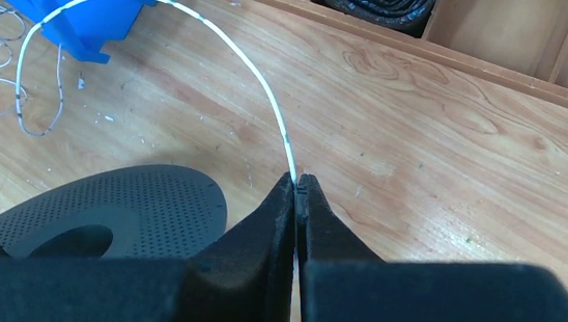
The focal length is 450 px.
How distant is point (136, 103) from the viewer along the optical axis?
1.302 feet

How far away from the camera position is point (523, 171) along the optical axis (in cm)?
31.9

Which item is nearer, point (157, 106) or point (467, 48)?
point (467, 48)

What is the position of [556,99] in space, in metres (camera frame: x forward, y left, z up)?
(0.285, -0.184, 0.041)

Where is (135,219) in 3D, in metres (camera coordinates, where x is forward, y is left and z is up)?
(0.302, 0.096, -0.037)

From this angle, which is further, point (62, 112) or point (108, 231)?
point (62, 112)

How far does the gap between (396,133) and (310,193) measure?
0.235 m

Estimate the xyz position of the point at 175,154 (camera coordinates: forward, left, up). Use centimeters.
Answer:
(39.2, 9.2, 0.7)

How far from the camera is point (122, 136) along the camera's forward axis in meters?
0.404

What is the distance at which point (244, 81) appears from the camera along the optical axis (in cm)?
36.8

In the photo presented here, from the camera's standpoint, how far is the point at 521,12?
303mm

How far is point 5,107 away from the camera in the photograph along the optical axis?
43.3 centimetres

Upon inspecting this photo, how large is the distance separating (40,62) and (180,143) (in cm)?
15.6

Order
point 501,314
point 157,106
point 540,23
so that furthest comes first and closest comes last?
point 157,106 → point 540,23 → point 501,314

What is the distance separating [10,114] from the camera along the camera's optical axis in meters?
0.433

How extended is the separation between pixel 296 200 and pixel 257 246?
3.4 centimetres

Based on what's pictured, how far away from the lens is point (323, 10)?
296 mm

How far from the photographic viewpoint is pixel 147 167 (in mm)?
354

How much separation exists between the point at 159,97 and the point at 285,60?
11.6cm

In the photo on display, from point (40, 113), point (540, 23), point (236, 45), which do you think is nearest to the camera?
point (540, 23)

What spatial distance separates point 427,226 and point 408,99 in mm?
100

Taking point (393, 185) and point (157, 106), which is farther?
point (157, 106)

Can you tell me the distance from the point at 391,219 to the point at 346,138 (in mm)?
73
